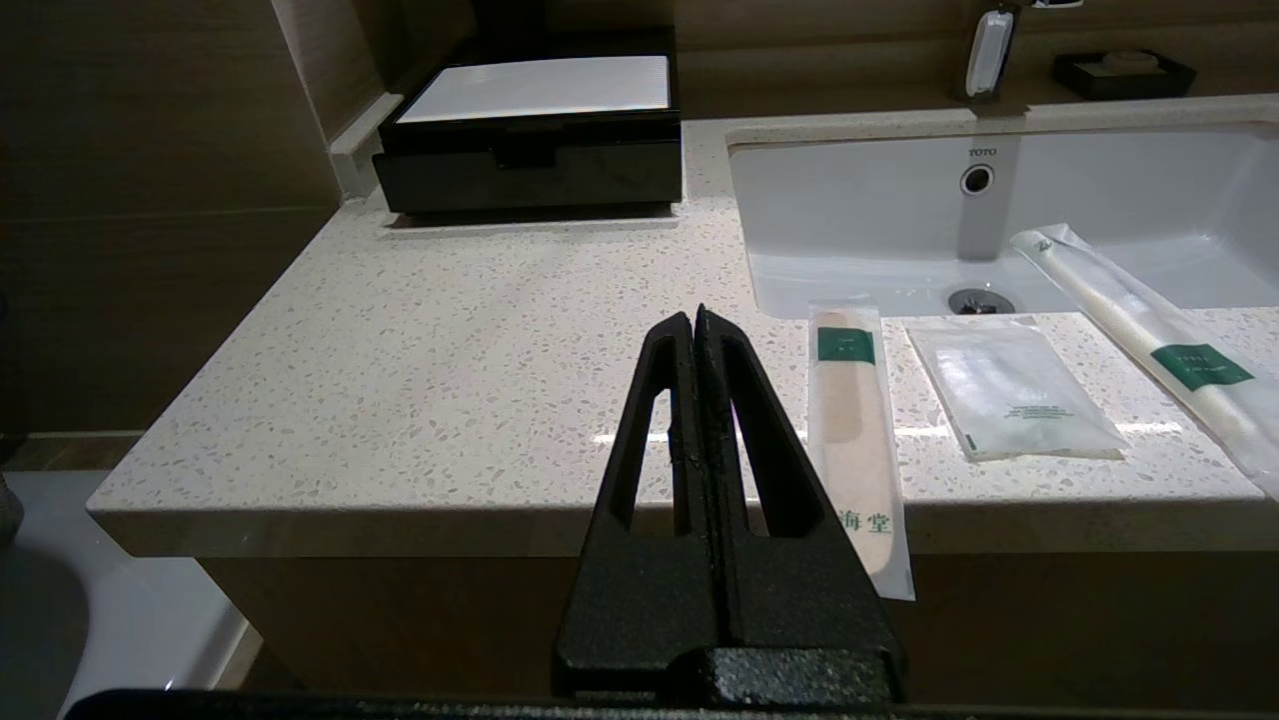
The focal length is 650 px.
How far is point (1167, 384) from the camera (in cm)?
31.7
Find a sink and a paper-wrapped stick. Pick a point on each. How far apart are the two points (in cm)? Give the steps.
Sink: at (1000, 200), depth ~ 62.4 cm
Paper-wrapped stick: at (854, 430), depth ~ 30.3 cm
Offset across the image ~ 31.1 cm
Depth offset = 62.4 - 30.3 = 32.1 cm
Straight-line distance = sqrt(offset across the image**2 + depth offset**2) = sqrt(31.1**2 + 32.1**2) = 44.7 cm
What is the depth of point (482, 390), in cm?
35.2
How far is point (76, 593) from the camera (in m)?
0.541
